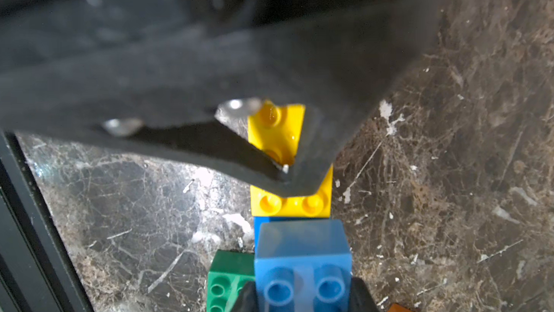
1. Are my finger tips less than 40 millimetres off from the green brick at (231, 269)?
no
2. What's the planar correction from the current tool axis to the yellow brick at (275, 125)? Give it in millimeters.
left 11, up 53
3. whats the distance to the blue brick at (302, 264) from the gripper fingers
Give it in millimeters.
18
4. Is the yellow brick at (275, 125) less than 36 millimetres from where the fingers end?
no
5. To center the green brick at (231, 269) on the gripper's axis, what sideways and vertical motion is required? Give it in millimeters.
left 47, down 50
